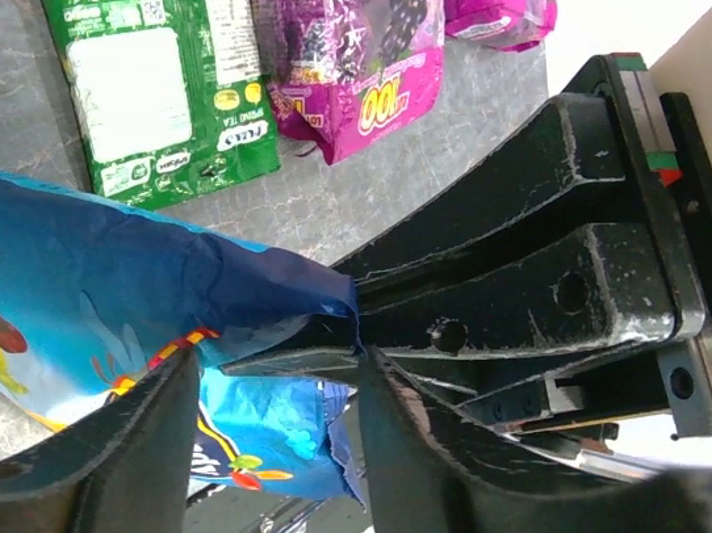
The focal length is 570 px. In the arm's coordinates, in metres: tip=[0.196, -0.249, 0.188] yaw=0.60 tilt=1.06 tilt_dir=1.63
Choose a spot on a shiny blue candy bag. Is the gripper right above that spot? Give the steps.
Shiny blue candy bag: pixel (67, 284)
Going straight down, the gripper lands at: (258, 356)
Gap right in the image ≈ -0.035 m
Gap up in the image ≈ 0.020 m
Image right, in the arm's axes = (cos(yaw), sin(yaw)) = (cos(0.60), sin(0.60)) = (0.825, 0.565)
Image up, in the arm's axes = (-sin(yaw), cos(yaw)) = (-0.565, 0.825)
Move = gap right · image right + gap up · image up = -0.035 · (0.825, 0.565) + 0.020 · (-0.565, 0.825) = (-0.040, -0.003) m
New position = tip + move = (0.196, -0.249) + (-0.040, -0.003) = (0.156, -0.252) m
Length of the move = √((-0.040)² + (-0.003)²) = 0.040 m
Lined up (within 0.02 m)? 0.040 ≥ 0.02, so no
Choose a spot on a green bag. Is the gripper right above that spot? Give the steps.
Green bag: pixel (153, 30)
Going straight down, the gripper lands at: (258, 356)
Gap right in the image ≈ 0.051 m, ignoring height (the point only appears left of the landing spot because of the viewpoint)
Gap up in the image ≈ 0.145 m
Image right, in the arm's axes = (cos(yaw), sin(yaw)) = (cos(0.60), sin(0.60)) = (0.825, 0.565)
Image up, in the arm's axes = (-sin(yaw), cos(yaw)) = (-0.565, 0.825)
Move = gap right · image right + gap up · image up = 0.051 · (0.825, 0.565) + 0.145 · (-0.565, 0.825) = (-0.040, 0.148) m
New position = tip + move = (0.196, -0.249) + (-0.040, 0.148) = (0.156, -0.101) m
Length of the move = √((-0.040)² + 0.148²) = 0.153 m
Lined up (within 0.02 m)? 0.153 ≥ 0.02, so no
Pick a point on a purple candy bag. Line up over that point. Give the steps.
Purple candy bag: pixel (350, 25)
Going straight down, the gripper lands at: (258, 356)
Gap right in the image ≈ 0.153 m
Gap up in the image ≈ 0.162 m
Image right, in the arm's axes = (cos(yaw), sin(yaw)) = (cos(0.60), sin(0.60)) = (0.825, 0.565)
Image up, in the arm's axes = (-sin(yaw), cos(yaw)) = (-0.565, 0.825)
Move = gap right · image right + gap up · image up = 0.153 · (0.825, 0.565) + 0.162 · (-0.565, 0.825) = (0.035, 0.220) m
New position = tip + move = (0.196, -0.249) + (0.035, 0.220) = (0.231, -0.029) m
Length of the move = √(0.035² + 0.220²) = 0.223 m
Lined up already (within 0.02 m)? 0.223 ≥ 0.02, so no
